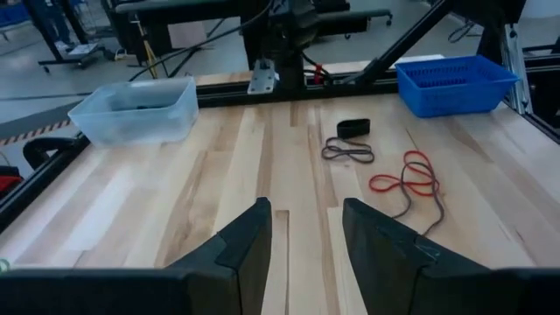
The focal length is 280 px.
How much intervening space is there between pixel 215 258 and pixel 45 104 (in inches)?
146.58

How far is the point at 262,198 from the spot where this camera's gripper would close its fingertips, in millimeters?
19

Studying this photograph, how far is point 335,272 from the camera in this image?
10.50 inches

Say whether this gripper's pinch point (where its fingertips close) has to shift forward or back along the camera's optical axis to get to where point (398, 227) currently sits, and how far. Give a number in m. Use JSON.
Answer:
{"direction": "back", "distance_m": 0.030}

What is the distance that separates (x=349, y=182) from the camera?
1.182 feet

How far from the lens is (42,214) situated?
0.368 metres

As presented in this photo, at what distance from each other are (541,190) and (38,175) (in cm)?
65.6

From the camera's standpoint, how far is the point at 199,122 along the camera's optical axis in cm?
52.3

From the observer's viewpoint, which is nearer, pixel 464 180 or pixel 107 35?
pixel 464 180

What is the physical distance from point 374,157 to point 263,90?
0.866 ft

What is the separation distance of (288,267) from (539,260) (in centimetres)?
22.9

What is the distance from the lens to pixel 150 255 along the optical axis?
0.302m

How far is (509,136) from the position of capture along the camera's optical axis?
1.308ft

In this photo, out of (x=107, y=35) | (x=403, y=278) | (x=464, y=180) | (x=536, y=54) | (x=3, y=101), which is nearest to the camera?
(x=403, y=278)

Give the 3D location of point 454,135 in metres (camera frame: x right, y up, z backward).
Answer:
(0.253, 0.037, -0.414)

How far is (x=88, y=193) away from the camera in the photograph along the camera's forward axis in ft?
1.287

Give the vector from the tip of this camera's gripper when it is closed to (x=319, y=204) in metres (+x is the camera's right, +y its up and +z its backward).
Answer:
(0.034, -0.033, -0.226)

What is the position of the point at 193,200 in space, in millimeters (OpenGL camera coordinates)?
(-113, -52, -361)

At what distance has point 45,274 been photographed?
3.5 cm

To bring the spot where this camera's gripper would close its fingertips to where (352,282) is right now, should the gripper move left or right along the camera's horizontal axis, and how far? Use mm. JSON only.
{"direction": "right", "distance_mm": 53}

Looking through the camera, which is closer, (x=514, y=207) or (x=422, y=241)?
(x=422, y=241)

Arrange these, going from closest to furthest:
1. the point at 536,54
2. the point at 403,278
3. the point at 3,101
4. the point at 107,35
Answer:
the point at 403,278 → the point at 536,54 → the point at 3,101 → the point at 107,35

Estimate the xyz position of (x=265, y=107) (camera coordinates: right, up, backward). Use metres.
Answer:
(-0.032, 0.101, -0.541)

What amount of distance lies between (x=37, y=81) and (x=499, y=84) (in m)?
4.517

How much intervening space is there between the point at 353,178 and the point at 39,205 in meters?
0.425

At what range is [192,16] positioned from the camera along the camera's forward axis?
0.830m
